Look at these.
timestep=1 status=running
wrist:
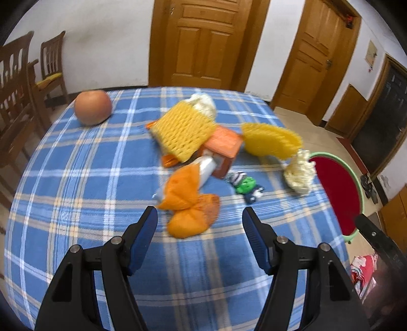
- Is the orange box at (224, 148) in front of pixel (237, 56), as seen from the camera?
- Yes.
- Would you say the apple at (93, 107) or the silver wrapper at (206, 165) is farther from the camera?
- The apple.
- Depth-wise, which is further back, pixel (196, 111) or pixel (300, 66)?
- Pixel (300, 66).
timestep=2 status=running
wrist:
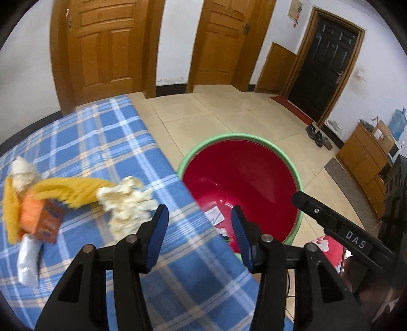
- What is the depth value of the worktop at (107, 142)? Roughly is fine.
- 9 inches.
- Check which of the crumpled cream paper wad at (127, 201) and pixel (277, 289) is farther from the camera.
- The crumpled cream paper wad at (127, 201).
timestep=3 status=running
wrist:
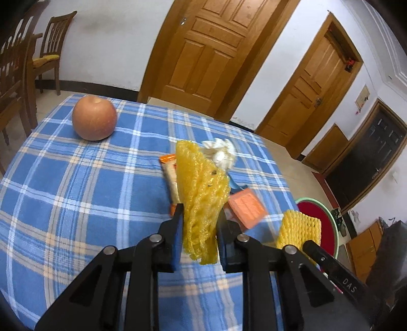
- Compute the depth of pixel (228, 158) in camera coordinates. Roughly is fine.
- 8 inches.
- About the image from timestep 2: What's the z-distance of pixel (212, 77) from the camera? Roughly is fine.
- 71 inches.
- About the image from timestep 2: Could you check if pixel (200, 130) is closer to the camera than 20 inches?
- No.
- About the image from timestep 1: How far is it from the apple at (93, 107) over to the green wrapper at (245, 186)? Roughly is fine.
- 10 inches.
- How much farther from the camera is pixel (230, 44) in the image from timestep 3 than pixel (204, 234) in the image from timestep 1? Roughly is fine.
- 40 inches.
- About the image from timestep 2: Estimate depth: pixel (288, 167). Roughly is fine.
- 11 inches.
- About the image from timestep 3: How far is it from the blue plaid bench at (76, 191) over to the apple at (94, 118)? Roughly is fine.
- 4 inches.
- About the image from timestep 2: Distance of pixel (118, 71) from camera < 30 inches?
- No.
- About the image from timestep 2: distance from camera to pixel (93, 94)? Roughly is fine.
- 46 inches.
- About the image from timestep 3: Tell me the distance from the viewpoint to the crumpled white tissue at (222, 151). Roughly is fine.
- 8 inches.
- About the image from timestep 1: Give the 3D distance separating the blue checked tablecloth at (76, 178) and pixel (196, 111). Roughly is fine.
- 7 inches.
